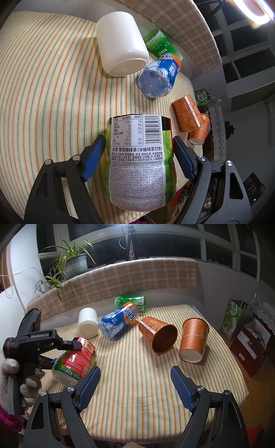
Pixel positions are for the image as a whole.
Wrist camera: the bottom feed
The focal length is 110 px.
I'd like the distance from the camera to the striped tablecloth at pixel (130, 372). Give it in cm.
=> 21.8
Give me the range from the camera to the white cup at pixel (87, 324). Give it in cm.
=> 28.6
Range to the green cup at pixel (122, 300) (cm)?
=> 37.2
